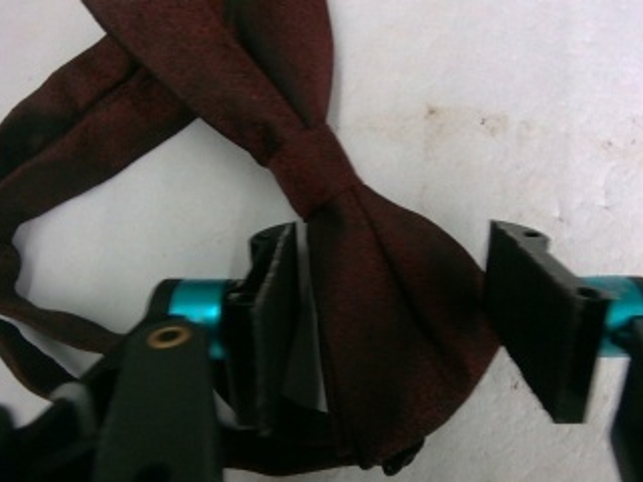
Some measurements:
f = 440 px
How far from pixel <310, 191> is pixel <481, 51>, in meters? Format: JSON
Answer:
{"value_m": 0.074}
Need depth of pixel <507, 215> from the camera. Answer in meters. Format: JSON
Answer:
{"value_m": 0.114}
Tell me how far into the scene pixel <93, 105> sits, measured from the camera. Answer in meters. Format: JSON
Answer:
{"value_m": 0.114}
